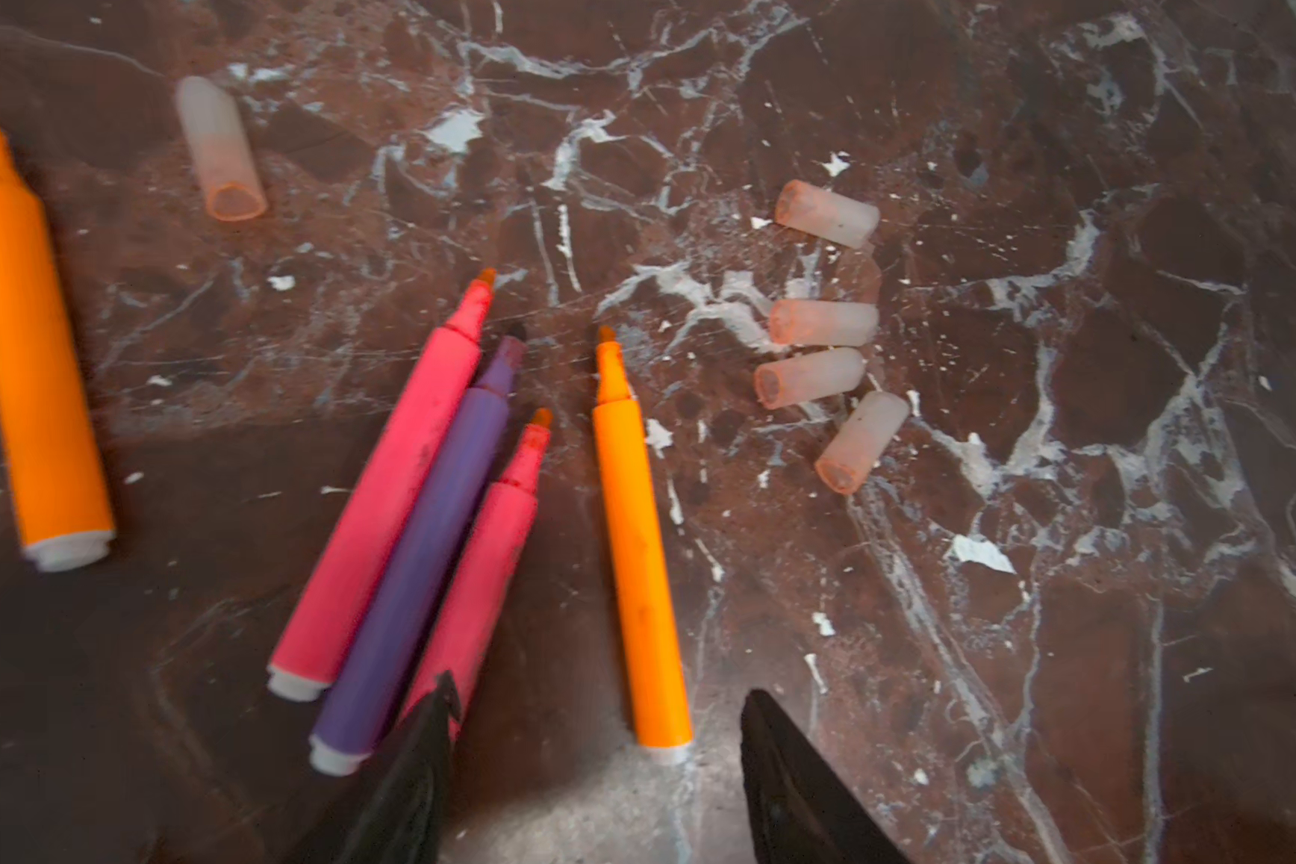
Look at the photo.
Consider two statements: the pink pen seen at column 311, row 650 is to the right of the orange pen seen at column 640, row 569, and the pink pen seen at column 311, row 650 is to the left of the orange pen seen at column 640, row 569. Which statement holds, the first claim or the second claim?
a) the second claim b) the first claim
-> a) the second claim
Suppose the pale translucent cap seen at column 222, row 158 gets carried past the orange pen seen at column 640, row 569 to its far side. Would it go left or right across the image?
a) left b) right
-> b) right
